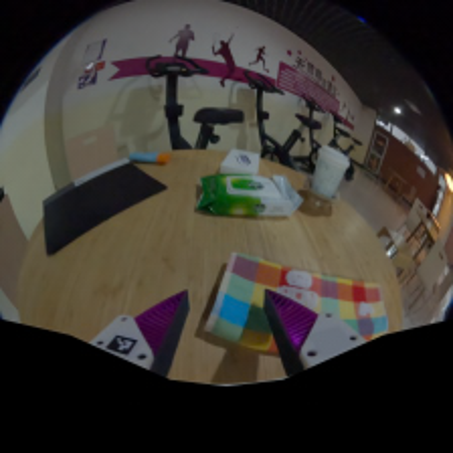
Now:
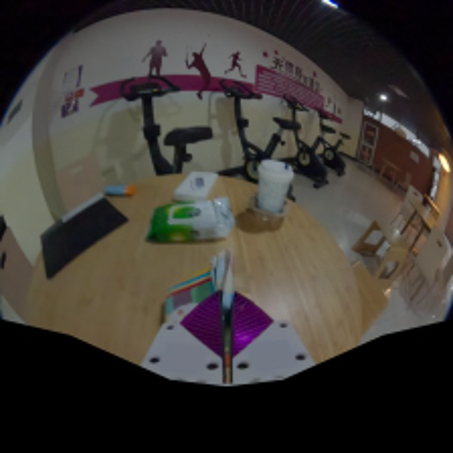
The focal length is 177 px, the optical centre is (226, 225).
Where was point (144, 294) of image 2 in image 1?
[208, 276]
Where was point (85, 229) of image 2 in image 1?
[108, 194]
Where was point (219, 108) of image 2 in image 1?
[240, 98]
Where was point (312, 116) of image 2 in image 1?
[327, 118]
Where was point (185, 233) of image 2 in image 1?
[249, 206]
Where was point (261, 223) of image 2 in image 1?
[315, 207]
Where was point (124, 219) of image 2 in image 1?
[161, 186]
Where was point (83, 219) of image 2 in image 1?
[104, 183]
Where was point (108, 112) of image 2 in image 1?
[127, 87]
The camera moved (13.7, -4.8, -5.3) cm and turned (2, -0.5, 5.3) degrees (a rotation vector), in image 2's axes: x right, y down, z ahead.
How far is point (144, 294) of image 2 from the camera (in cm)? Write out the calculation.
Same point in image 1: (208, 276)
Lens distortion: too large to triangulate
Depth by eye ≈ 28.8 cm
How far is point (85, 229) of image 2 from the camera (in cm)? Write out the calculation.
Same point in image 1: (108, 194)
Lens distortion: too large to triangulate
Depth by eye ≈ 39.8 cm
